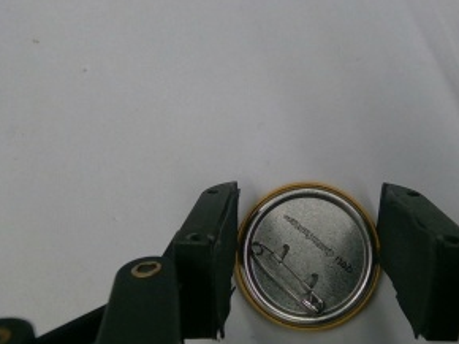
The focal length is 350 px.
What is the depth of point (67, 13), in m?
0.131
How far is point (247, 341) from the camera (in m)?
0.101
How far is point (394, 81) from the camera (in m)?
0.123
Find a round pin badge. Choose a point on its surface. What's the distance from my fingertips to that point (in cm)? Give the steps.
Where the fingertips would meet: at (300, 203), depth ≈ 11.2 cm
Round pin badge: at (306, 257), depth ≈ 10.5 cm
Forward = object depth − fingertip depth = 10.5 − 11.2 = -0.7 cm
Right of the fingertips ≈ 0.1 cm
Down from the fingertips ≈ 1.6 cm
Total distance = √(forward² + right² + down²) = √((-0.7)² + 0.1² + 1.6²) = 1.7 cm
